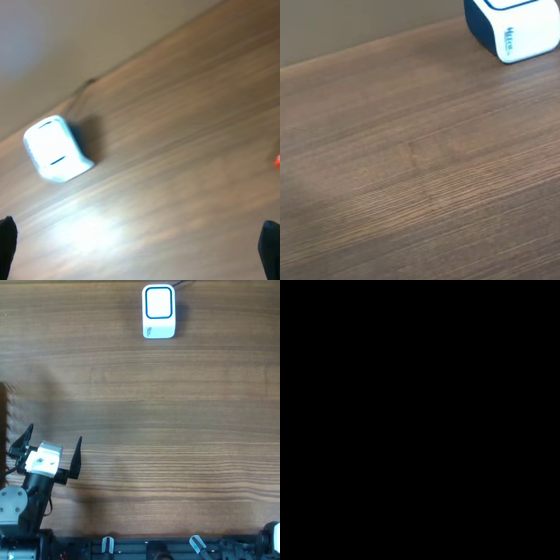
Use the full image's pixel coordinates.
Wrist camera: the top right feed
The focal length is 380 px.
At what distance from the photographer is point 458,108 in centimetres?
42.0

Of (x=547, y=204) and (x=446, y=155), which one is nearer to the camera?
(x=547, y=204)

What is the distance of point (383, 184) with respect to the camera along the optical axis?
0.346m

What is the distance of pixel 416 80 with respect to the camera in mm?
482

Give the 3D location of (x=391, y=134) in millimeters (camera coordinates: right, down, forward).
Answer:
(-31, -6, 401)

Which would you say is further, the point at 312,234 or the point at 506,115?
the point at 506,115

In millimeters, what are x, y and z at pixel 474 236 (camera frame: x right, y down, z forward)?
(40, 72, 290)

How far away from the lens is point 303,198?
0.348 m

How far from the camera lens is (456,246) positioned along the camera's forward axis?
0.286 m

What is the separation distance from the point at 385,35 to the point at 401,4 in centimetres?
5.7

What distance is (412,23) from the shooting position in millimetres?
609

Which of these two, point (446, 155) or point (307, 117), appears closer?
point (446, 155)

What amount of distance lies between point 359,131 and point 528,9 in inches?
9.78

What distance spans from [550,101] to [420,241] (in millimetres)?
211

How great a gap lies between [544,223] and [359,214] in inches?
5.81

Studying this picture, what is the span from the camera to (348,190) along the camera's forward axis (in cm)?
34.7

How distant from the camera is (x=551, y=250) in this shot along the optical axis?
0.895ft
